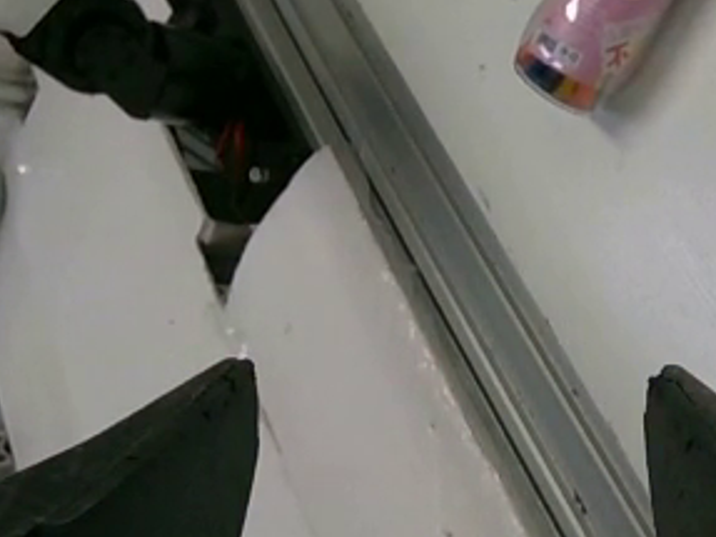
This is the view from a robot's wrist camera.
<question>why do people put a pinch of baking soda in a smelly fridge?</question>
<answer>it helps absorb and neutralize bad odors.</answer>
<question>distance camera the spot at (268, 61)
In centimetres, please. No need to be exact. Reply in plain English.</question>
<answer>Looks like 63 cm.</answer>
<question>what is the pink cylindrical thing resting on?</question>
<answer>a white surface</answer>
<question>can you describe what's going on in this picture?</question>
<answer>it's a slightly blurry view of a white work surface, with a long grey rail running diagonally across it. a pink container lies near the top right, and some black equipment with a bit of red sits at the top left. two dark gripper fingers poke in from the lower left and right edges.</answer>
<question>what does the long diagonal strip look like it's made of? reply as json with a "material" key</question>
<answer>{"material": "metal"}</answer>
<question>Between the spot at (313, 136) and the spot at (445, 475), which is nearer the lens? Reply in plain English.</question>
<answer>It's the spot at (445, 475).</answer>
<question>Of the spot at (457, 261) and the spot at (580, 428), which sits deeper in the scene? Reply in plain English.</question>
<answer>The spot at (457, 261) is farther.</answer>
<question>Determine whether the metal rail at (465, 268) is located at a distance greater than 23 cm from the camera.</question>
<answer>Yep.</answer>
